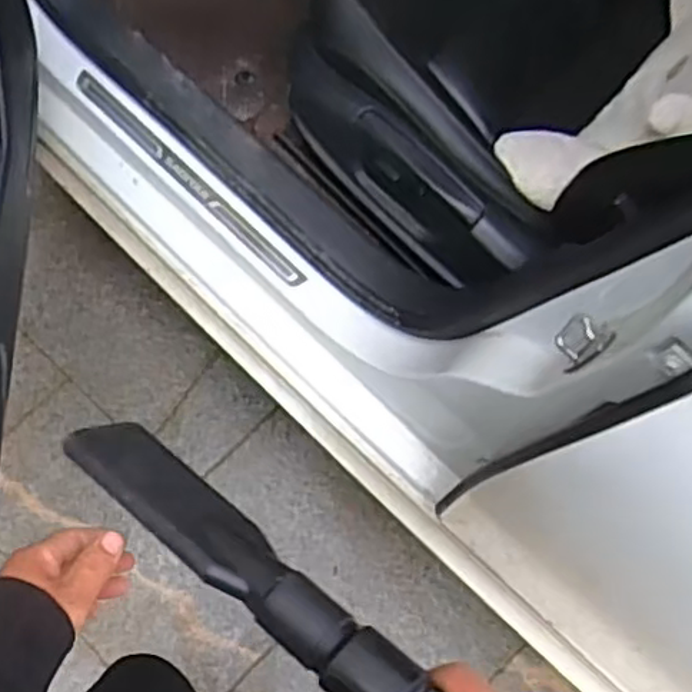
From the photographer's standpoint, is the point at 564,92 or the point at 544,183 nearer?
the point at 544,183

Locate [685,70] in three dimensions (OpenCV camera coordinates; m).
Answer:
(0.400, -0.318, 1.140)

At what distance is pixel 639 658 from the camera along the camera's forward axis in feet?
3.283

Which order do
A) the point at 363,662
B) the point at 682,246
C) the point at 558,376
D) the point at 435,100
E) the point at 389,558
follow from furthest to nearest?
the point at 389,558
the point at 435,100
the point at 558,376
the point at 682,246
the point at 363,662

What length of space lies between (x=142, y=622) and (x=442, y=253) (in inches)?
31.54

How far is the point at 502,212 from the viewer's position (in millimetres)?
1139

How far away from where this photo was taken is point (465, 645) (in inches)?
56.18

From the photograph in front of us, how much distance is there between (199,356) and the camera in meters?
1.563

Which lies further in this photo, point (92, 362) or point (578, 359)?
point (92, 362)

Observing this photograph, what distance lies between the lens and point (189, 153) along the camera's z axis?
127.4 cm

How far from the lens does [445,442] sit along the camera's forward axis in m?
1.205

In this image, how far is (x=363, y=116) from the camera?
1.170m

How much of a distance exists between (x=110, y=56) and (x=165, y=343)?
0.497 meters

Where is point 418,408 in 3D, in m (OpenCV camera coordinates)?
(0.100, 0.094, 1.223)

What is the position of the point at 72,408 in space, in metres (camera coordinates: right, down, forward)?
(-0.504, 0.114, 1.499)

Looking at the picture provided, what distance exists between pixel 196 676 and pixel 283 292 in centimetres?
66.1

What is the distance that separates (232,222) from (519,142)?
0.407 meters

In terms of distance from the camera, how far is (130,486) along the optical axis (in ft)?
1.888

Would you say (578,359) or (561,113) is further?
(561,113)

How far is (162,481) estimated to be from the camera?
58.6cm

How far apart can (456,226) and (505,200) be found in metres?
0.066

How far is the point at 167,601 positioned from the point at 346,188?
0.753 meters

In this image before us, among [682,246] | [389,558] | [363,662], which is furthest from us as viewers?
[389,558]
